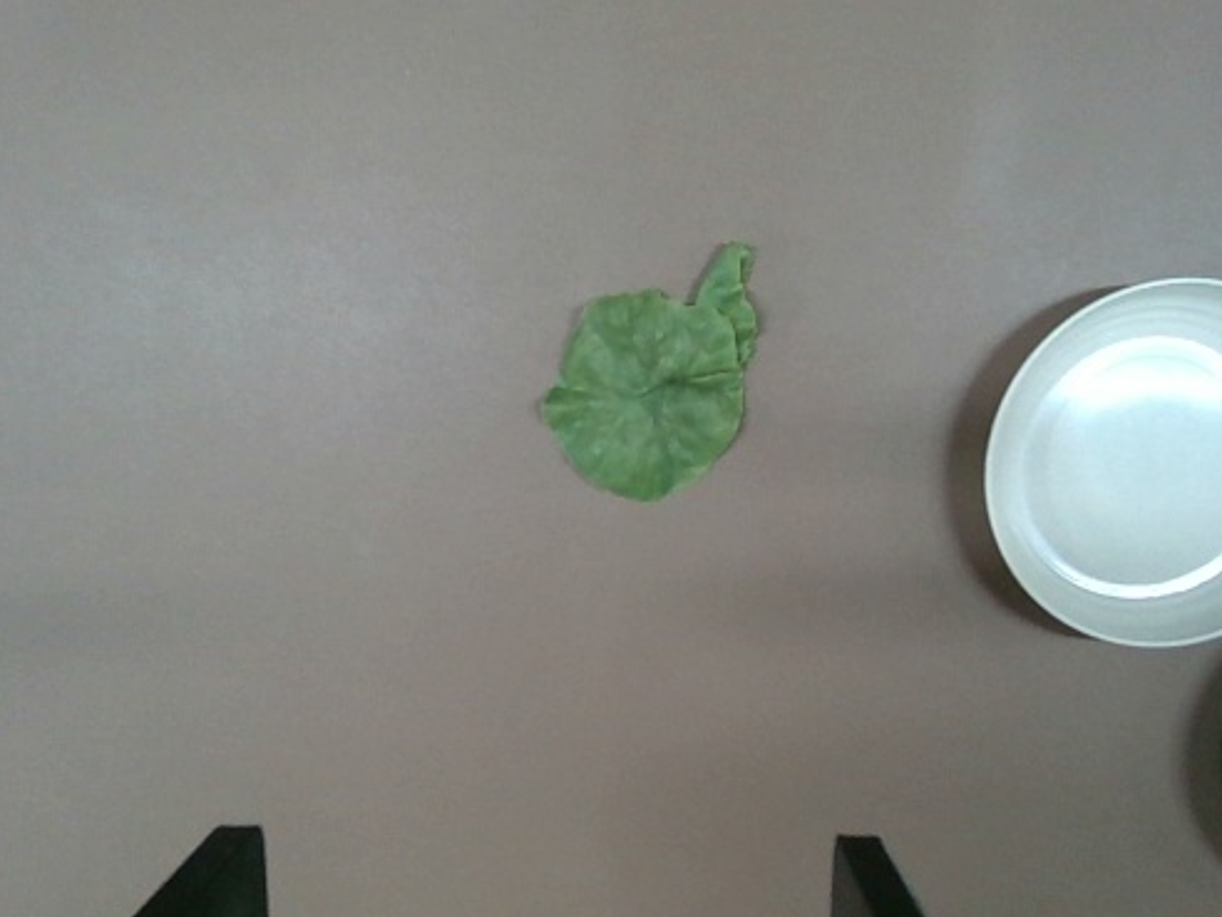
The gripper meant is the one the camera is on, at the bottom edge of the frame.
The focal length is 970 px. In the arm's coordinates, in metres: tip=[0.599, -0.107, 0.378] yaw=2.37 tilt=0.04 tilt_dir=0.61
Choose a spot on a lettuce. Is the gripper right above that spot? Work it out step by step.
Lettuce: pixel (651, 398)
Going straight down, the gripper lands at: (598, 542)
Offset right in the picture ≈ 0.031 m
Offset up in the picture ≈ 0.080 m
Picture right, in the arm's axes = (cos(yaw), sin(yaw)) = (cos(2.37), sin(2.37)) = (-0.717, 0.697)
Picture up, in the arm's axes = (-sin(yaw), cos(yaw)) = (-0.697, -0.717)
Move = offset right × picture right + offset up × picture up = 0.031 × (-0.717, 0.697) + 0.080 × (-0.697, -0.717) = (-0.078, -0.036) m
Goal = tip + move = (0.599, -0.107) + (-0.078, -0.036) = (0.521, -0.143) m
Length of the move = √((-0.078)² + (-0.036)²) = 0.086 m
Lined up (within 0.02 m)? 0.086 ≥ 0.02, so no
